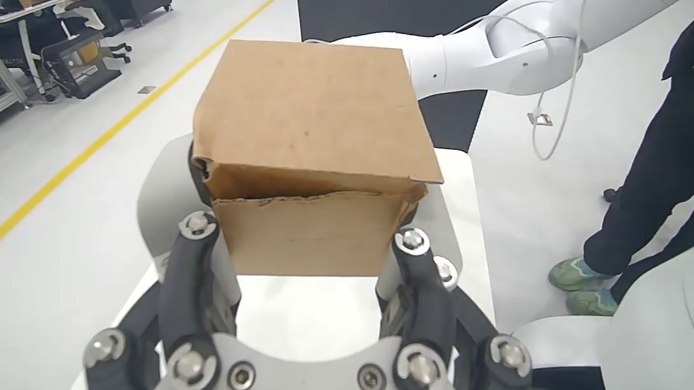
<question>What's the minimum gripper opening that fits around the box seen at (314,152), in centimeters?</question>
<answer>7.6 cm</answer>
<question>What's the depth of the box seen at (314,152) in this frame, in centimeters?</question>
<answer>9.7 cm</answer>
